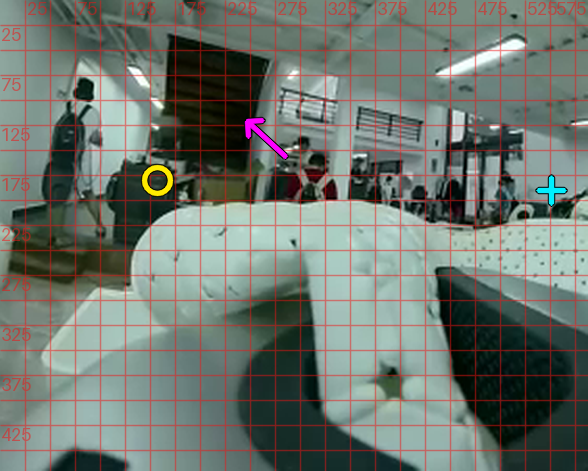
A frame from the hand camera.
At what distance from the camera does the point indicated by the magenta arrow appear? 4.70 m
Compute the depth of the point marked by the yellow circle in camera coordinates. 3.54 m
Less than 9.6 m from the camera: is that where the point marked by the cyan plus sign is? yes
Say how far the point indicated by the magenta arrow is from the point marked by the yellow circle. 1.76 m
